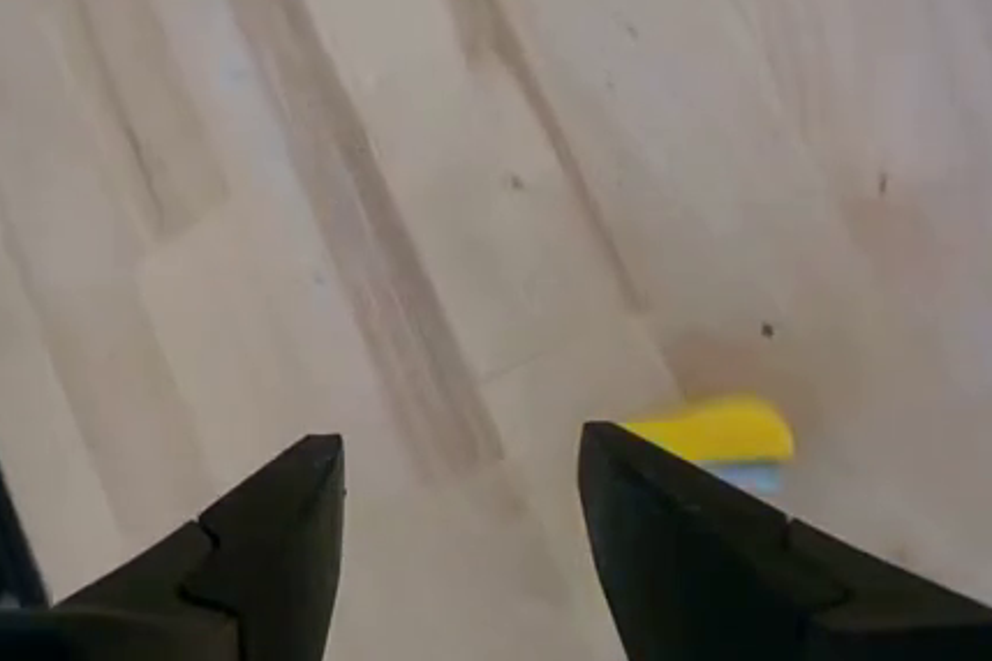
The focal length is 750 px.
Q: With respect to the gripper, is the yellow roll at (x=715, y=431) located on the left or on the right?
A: Right
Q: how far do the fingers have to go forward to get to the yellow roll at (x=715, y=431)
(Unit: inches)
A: 2.1 inches
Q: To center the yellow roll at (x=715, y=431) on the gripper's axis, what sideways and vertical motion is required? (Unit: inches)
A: Right: 2.5 inches, down: 1.0 inches
